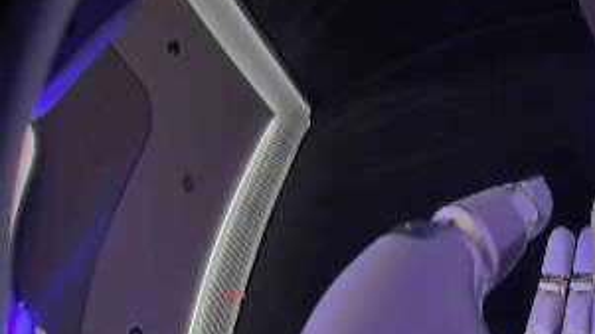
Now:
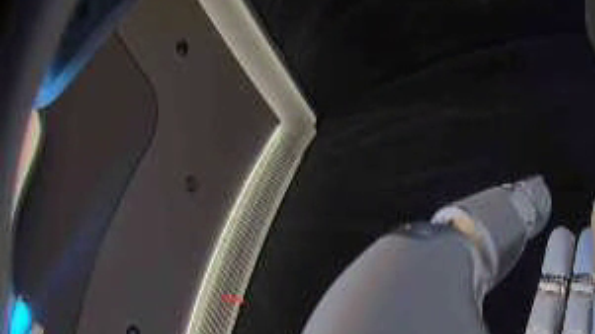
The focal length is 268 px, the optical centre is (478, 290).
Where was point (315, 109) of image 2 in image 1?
[309, 100]
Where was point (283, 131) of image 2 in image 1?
[278, 124]
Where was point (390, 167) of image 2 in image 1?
[386, 150]
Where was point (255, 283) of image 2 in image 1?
[256, 277]
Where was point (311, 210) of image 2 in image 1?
[309, 200]
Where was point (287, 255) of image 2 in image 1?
[287, 247]
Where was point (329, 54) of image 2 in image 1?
[321, 44]
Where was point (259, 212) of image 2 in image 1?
[257, 206]
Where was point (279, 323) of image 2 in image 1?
[281, 314]
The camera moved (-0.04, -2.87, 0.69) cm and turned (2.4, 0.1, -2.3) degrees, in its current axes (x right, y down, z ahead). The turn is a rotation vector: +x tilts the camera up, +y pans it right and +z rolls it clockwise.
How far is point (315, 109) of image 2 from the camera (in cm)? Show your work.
Same point in image 1: (309, 100)
Lens distortion: too large to triangulate
Depth ≈ 152.8 cm
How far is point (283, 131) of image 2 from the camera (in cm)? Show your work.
Same point in image 1: (278, 124)
Lens distortion: too large to triangulate
Depth ≈ 136.2 cm
